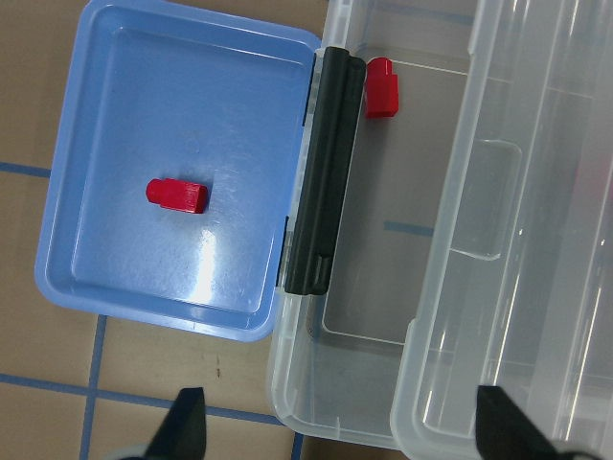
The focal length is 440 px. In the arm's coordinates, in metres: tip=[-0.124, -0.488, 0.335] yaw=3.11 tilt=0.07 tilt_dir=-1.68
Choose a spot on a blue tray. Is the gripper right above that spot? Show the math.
Blue tray: pixel (186, 93)
Where the gripper would land: (318, 273)
Offset right in the image ~ -0.144 m
Offset up in the image ~ 0.200 m
Image right, in the arm's axes = (cos(yaw), sin(yaw)) = (cos(3.11), sin(3.11)) = (-1.000, 0.032)
Image up, in the arm's axes = (-sin(yaw), cos(yaw)) = (-0.032, -1.000)
Move = offset right * image right + offset up * image up = -0.144 * (-1.000, 0.032) + 0.200 * (-0.032, -1.000) = (0.138, -0.205) m
Target = tip + move = (-0.124, -0.488) + (0.138, -0.205) = (0.014, -0.693) m
Distance to move = sqrt(0.138**2 + (-0.205)**2) = 0.247 m
Lined up (within 0.02 m)? 0.247 >= 0.02, so no
